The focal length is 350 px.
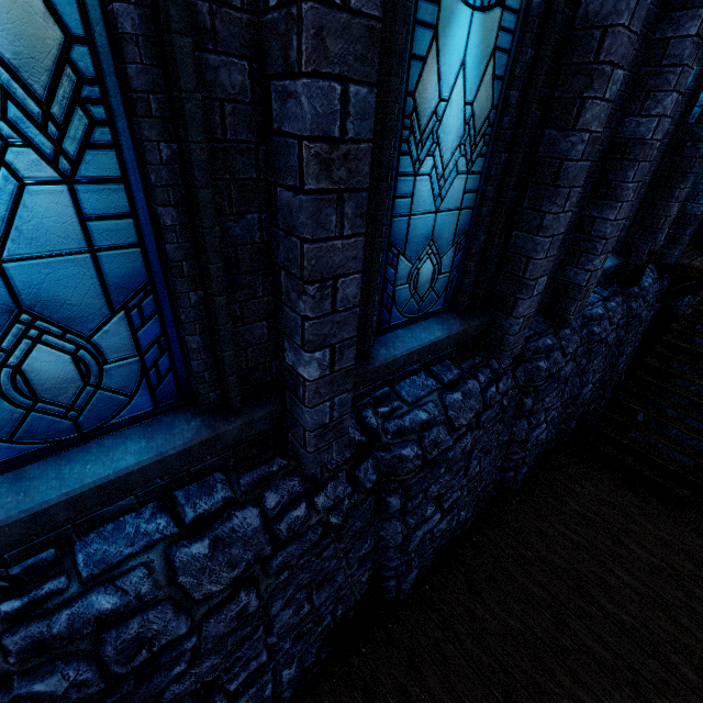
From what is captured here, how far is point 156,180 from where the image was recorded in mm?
1734

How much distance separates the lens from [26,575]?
2.18m

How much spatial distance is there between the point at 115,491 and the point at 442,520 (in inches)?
165

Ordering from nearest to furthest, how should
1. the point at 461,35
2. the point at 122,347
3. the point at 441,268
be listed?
the point at 122,347
the point at 461,35
the point at 441,268

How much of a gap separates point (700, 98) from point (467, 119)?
6.14 meters

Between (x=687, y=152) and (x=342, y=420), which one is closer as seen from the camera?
(x=342, y=420)

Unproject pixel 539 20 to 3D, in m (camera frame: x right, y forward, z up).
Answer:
(1.53, 2.85, 2.68)

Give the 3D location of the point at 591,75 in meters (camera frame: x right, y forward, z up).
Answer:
(2.11, 3.09, 2.43)

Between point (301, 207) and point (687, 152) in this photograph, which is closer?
point (301, 207)

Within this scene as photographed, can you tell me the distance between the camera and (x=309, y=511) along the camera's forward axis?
3148 mm

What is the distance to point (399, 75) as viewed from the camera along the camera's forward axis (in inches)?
85.5

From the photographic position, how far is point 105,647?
7.21ft

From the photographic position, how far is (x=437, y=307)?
13.0ft

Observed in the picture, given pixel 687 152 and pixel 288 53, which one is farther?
pixel 687 152

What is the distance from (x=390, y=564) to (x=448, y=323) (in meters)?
3.09

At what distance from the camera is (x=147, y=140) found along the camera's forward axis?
164cm

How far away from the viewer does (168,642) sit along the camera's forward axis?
248cm

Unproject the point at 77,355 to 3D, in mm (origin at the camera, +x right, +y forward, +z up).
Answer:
(-1505, 1930, -21)

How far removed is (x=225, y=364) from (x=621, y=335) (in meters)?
8.75

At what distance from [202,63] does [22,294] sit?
1.38 metres

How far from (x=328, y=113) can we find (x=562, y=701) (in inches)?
243

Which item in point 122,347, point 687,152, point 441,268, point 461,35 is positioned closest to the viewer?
point 122,347

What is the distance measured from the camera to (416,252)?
3.31 meters
